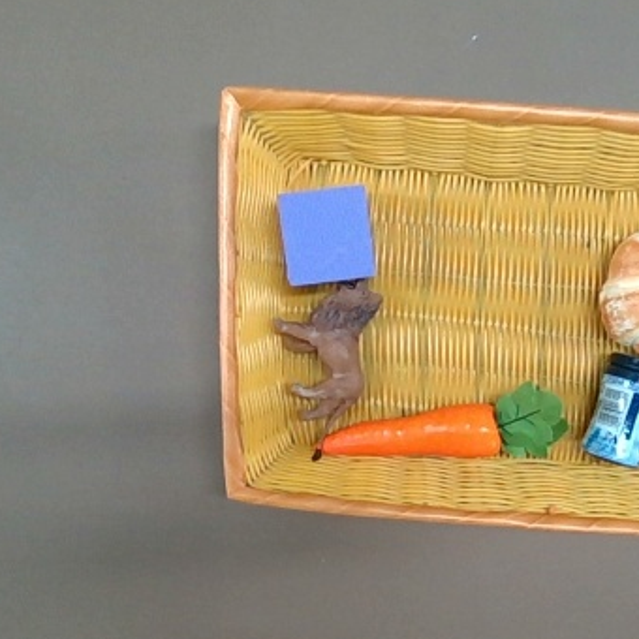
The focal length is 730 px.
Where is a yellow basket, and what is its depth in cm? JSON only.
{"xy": [465, 183], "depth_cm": 54.2}
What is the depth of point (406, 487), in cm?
54.1
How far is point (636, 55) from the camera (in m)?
0.53
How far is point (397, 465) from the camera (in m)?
0.56
